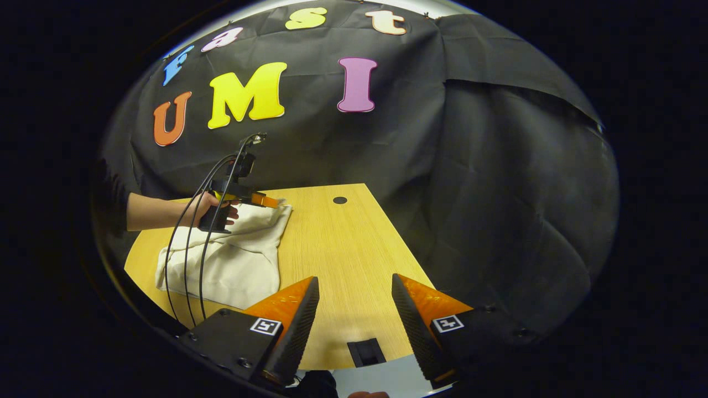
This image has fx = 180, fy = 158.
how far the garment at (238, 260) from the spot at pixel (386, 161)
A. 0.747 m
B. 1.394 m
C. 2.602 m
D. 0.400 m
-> A.
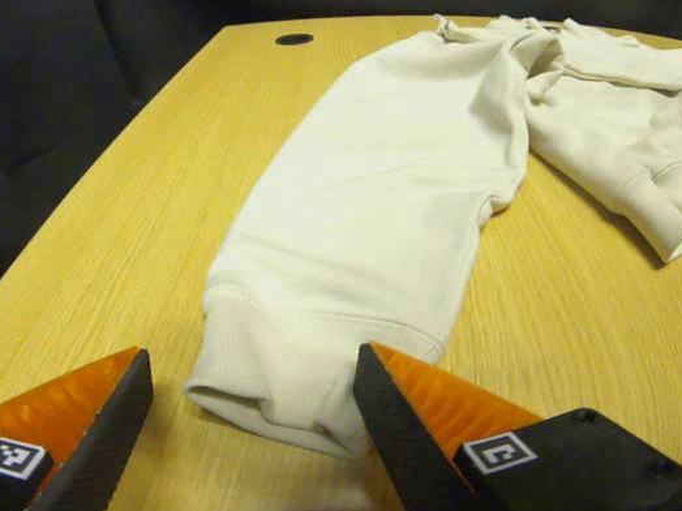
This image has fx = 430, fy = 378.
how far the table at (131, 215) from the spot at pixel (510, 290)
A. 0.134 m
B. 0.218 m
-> B.
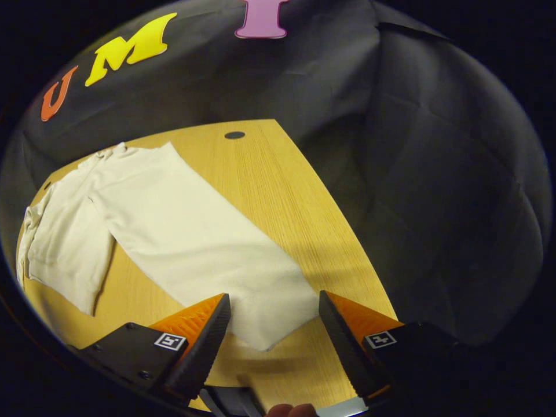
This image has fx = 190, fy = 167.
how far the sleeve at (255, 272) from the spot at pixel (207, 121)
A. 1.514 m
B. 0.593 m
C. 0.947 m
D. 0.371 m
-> B.
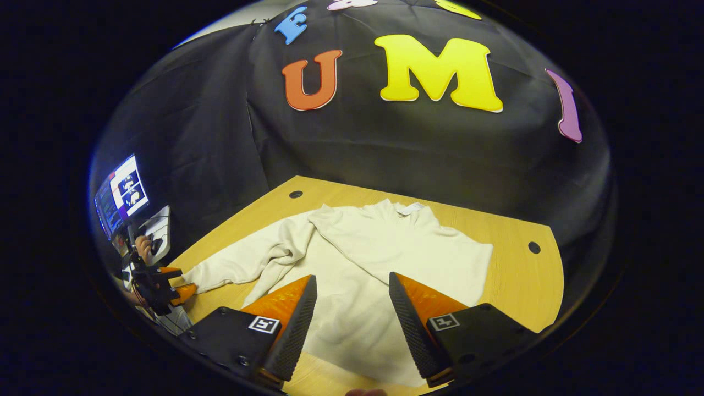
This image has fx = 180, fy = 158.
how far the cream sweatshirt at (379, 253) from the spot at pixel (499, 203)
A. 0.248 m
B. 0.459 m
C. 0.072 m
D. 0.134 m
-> B.
